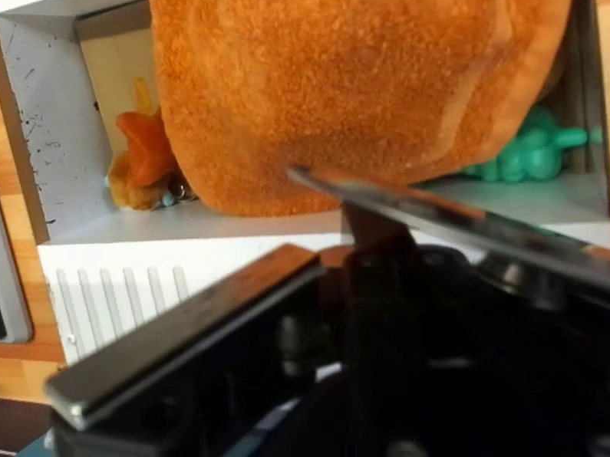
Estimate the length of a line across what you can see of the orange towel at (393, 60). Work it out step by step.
True span ≈ 19.6 cm
Edges: (156, 60), (552, 60)
Apparent span = 552 - 156 = 396 px
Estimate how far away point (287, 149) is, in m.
0.257
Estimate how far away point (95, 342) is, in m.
0.373
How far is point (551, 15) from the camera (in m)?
0.233
